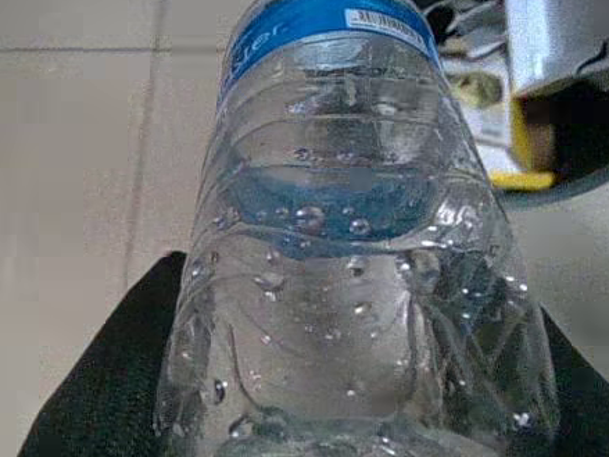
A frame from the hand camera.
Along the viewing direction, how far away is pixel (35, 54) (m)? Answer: 0.727 meters
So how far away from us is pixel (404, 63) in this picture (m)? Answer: 0.114 meters
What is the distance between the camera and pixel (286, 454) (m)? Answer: 0.066 meters
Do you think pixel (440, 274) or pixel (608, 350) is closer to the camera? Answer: pixel (440, 274)
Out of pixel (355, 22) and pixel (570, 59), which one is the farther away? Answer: pixel (570, 59)
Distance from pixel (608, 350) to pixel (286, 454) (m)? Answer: 0.625 meters
